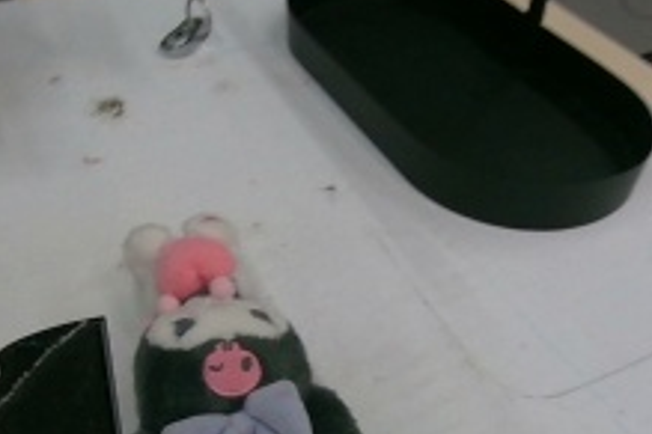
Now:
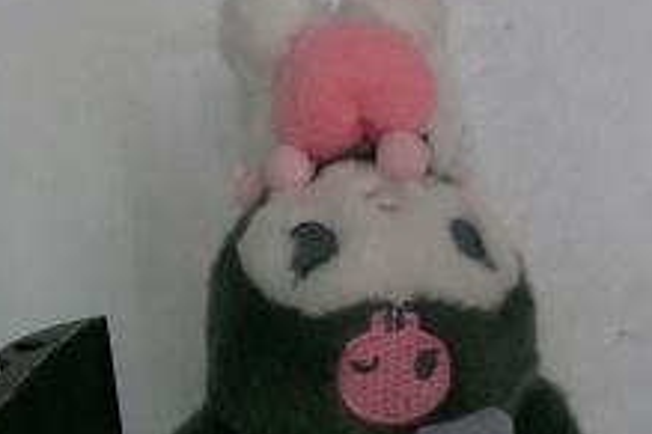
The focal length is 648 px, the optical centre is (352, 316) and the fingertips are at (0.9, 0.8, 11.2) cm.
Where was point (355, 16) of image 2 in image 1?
[190, 236]
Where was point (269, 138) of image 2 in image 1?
[155, 294]
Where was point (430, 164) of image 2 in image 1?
[237, 291]
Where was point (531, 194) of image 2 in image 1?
[311, 320]
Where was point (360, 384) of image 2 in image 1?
[215, 376]
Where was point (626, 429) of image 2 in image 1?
[389, 423]
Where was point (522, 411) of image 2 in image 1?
[309, 396]
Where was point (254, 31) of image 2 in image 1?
[141, 250]
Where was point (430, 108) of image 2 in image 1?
[231, 266]
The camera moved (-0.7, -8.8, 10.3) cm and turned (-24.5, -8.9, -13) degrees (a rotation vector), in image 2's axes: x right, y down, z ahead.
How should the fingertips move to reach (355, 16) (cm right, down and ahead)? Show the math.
Same point in image 1: (190, 236)
Lens distortion: small
With the camera's turn undone = (190, 236) rotated by (24.5, 8.9, 13) degrees = (336, -103)
Shift in y = -103 - 16 = -119 px
Pixels from centre = -103 - 316 = -419 px
Depth = (focal length * move down - pixels from centre * move ahead) / shift = (648 * (-8.8) - (-419) * 10.3) / (-119) = (-5702.4 - (-4315.7)) / (-119) = -1386.7 / (-119) = 11.7 cm
Right of the camera = (x - centre x) * depth / focal length = (355 - 352) * 11.7 / 648 = 0.1 cm
Down from the camera = (y - centre y) * depth / focal length = (16 - 316) * 11.7 / 648 = -5.4 cm
From the fingertips = (right, down, depth) - fingertips = (0.1, -5.4, 11.7) - (0.9, 0.8, 11.2) = (-0.8, -6.2, 0.5) cm
Between the fingers? no
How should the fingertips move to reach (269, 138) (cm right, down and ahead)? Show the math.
Same point in image 1: (155, 294)
Lens distortion: small
With the camera's turn undone = (155, 294) rotated by (24.5, 8.9, 13) degrees = (288, -37)
Shift in y = -37 - 138 = -175 px
Pixels from centre = -37 - 316 = -353 px
Depth = (focal length * move down - pixels from centre * move ahead) / shift = (648 * (-8.8) - (-353) * 10.3) / (-175) = (-5702.4 - (-3635.9)) / (-175) = -2066.5 / (-175) = 11.8 cm
Right of the camera = (x - centre x) * depth / focal length = (269 - 352) * 11.8 / 648 = -1.5 cm
Down from the camera = (y - centre y) * depth / focal length = (138 - 316) * 11.8 / 648 = -3.2 cm
From the fingertips = (right, down, depth) - fingertips = (-1.5, -3.2, 11.8) - (0.9, 0.8, 11.2) = (-2.4, -4.0, 0.6) cm
Between the fingers? no
